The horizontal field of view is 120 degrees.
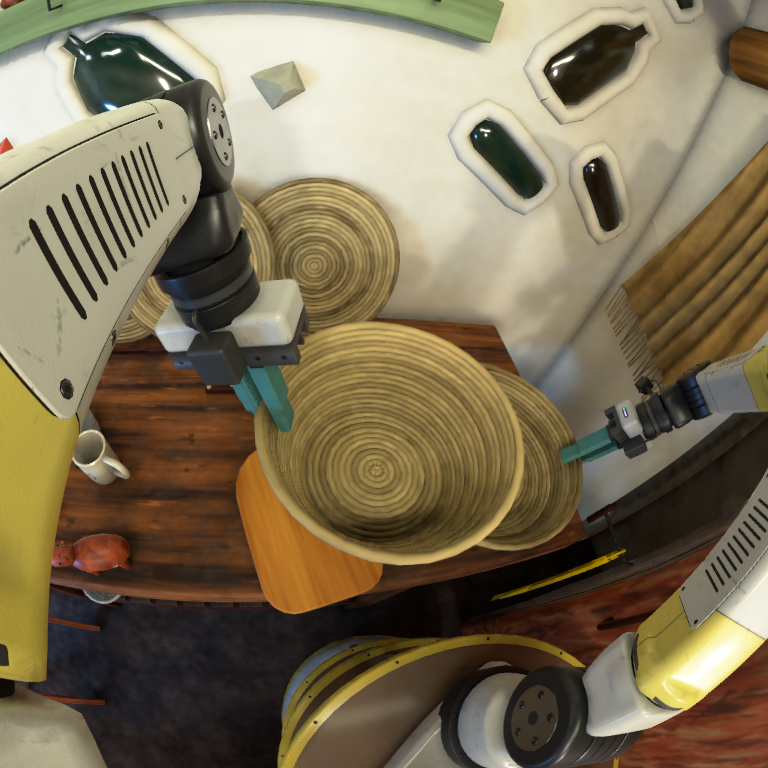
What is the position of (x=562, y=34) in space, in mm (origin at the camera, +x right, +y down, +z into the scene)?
(289, -566, 344)

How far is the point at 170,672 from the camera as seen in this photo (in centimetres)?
85.0

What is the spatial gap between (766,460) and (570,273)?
3.273ft

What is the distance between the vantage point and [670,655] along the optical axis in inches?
6.17

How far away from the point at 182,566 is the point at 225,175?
47.5cm

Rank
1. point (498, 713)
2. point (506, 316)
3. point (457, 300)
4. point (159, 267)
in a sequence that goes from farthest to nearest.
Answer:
point (506, 316), point (457, 300), point (498, 713), point (159, 267)

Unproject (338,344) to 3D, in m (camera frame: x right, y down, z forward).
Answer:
(-0.054, -0.047, 0.428)

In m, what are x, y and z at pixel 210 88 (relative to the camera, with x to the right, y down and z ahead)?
(-0.096, -0.163, 0.139)

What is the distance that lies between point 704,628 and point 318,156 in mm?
733

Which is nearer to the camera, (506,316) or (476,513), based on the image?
(476,513)

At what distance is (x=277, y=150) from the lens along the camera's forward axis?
0.483m

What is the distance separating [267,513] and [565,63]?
0.857 metres

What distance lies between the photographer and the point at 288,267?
61.3 cm

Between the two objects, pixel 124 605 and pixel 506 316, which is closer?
pixel 506 316

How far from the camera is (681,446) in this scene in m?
0.629

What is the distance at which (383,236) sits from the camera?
61.9 centimetres

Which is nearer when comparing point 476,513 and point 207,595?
point 476,513

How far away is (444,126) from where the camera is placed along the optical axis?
0.493 metres

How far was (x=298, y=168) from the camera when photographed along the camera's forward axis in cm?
51.7

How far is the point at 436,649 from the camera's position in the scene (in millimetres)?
428

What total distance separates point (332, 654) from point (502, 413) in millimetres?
998

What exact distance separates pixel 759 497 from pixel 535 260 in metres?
0.698

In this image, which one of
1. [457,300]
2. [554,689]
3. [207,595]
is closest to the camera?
[554,689]
